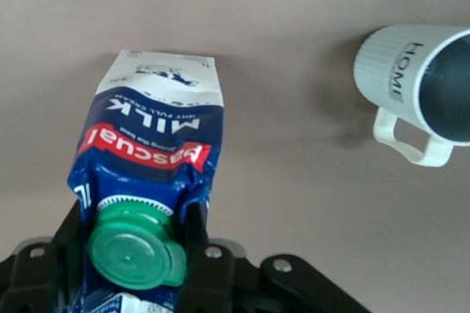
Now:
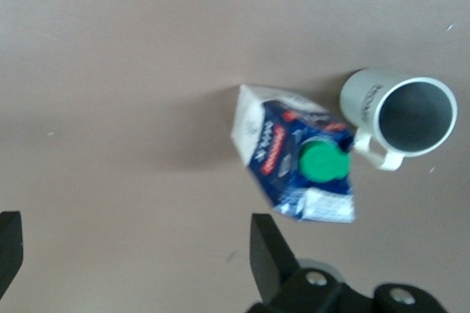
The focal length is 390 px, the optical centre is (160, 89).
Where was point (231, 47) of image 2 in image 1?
out of view
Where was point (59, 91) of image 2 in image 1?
out of view
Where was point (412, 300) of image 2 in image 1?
on the gripper
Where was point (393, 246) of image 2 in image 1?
[424, 264]
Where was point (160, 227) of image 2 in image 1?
hidden
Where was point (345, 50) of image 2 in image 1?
[361, 0]
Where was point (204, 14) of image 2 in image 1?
out of view
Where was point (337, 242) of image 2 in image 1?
[350, 261]
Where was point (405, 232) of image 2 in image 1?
[441, 246]
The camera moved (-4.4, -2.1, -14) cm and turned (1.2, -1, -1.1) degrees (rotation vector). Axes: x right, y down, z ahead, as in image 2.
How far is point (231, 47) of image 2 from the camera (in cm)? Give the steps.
Match in image 1: out of view, so can't triangulate
Estimated depth ≈ 48.8 cm
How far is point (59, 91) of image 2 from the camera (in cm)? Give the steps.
Match in image 1: out of view, so can't triangulate
Estimated depth ≈ 50.8 cm
